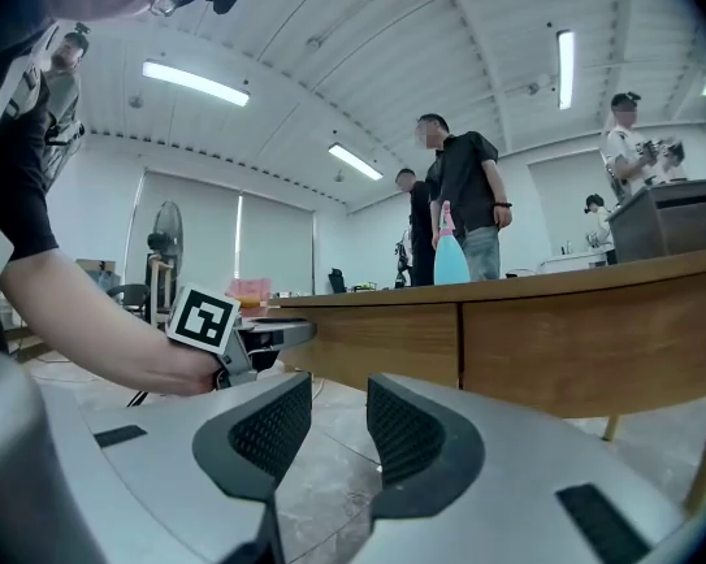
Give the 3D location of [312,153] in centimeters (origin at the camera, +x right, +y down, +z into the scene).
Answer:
(-64.6, -211.5, 282.5)

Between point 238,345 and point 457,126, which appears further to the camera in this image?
point 457,126

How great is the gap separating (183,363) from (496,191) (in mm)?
1219

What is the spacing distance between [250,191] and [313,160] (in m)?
1.27

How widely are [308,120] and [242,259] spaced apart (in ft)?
7.99

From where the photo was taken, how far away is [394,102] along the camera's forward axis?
6.280ft

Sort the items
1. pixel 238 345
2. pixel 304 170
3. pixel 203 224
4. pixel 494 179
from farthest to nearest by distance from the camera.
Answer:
pixel 304 170
pixel 203 224
pixel 494 179
pixel 238 345

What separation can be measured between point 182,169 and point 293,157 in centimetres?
183.2

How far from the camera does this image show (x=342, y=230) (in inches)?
181.20

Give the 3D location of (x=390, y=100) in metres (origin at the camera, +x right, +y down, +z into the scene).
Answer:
(0.508, -2.261, 1.896)

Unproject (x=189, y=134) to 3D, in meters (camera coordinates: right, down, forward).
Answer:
(-2.325, -2.116, 1.836)

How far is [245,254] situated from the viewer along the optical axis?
312.1 centimetres

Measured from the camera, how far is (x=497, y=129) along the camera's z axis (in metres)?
2.18

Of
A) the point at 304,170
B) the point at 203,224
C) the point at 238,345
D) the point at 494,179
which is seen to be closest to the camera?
the point at 238,345

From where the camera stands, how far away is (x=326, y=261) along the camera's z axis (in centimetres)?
422.2

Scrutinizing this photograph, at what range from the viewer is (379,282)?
4.24 metres

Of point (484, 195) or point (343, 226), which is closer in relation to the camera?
point (484, 195)

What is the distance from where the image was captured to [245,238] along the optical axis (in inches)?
122.74

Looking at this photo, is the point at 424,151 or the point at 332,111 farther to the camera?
the point at 424,151

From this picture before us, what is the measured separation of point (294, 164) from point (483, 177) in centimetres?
316.3

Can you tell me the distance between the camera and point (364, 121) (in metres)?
2.23

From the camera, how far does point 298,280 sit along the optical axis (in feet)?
12.80

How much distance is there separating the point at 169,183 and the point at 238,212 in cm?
126.2
